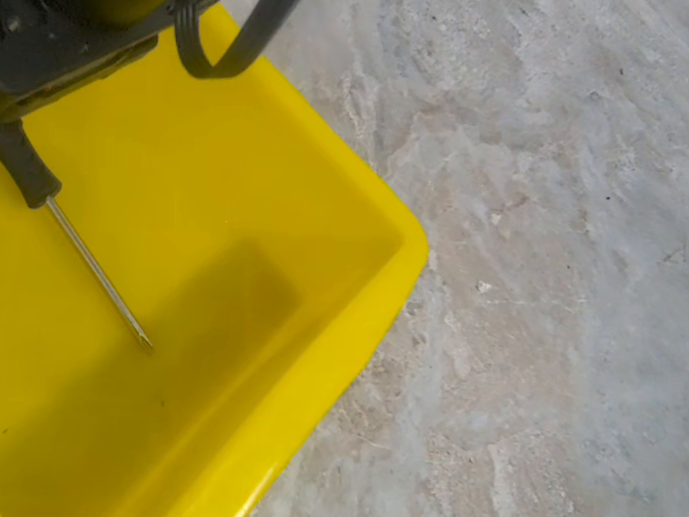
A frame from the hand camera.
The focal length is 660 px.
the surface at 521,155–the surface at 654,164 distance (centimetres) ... 10.5
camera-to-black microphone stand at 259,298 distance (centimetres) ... not in view
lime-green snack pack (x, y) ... lime-green snack pack not found
